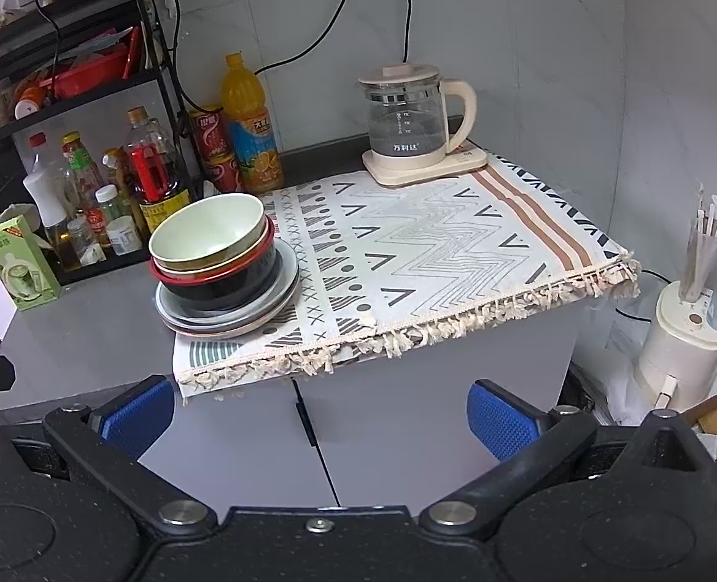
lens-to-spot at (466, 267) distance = 59 centimeters
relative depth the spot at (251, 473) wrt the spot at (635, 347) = -30 centimeters
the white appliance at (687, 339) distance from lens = 72 centimeters
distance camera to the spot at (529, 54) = 89 centimeters
